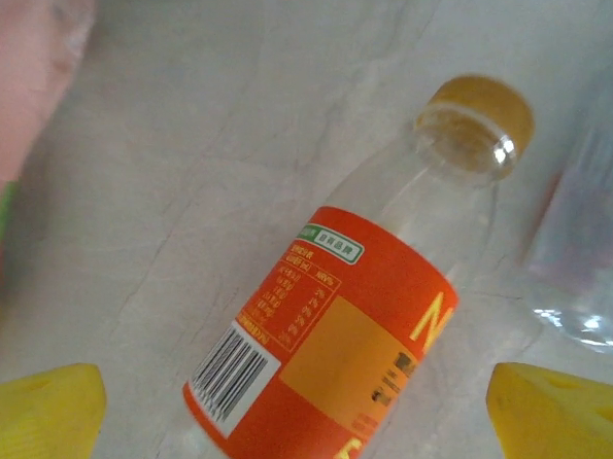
Q1. how far away is the table at [206, 139] from the camera in this shot
Use centimeters.
A1. 17.2 centimeters

Q2. I want to know how far the orange-label bottle at [361, 334] is from the camera. Use centimeters.
A2. 11.2 centimeters

Q3. How far from the orange-label bottle at [361, 334] is the table at [206, 139] in centimeters?
A3. 10.8 centimeters

Q4. In this picture, how far from the camera is the spot at pixel [183, 43] in centimeters?
A4. 17.5 centimeters

Q5. Camera-wise, the spot at pixel [148, 267] or the spot at pixel [588, 76], which is closer?
A5. the spot at pixel [148, 267]

Q6. How far does the camera sit from the spot at pixel [379, 330] in centimeters?
A6. 11.3 centimeters

Q7. Camera distance of the spot at pixel [480, 200] in centimeters?
A7. 18.1 centimeters

Q8. Need the farther of the spot at pixel [594, 378] and the spot at pixel [55, 383] from the camera.
A8. the spot at pixel [594, 378]

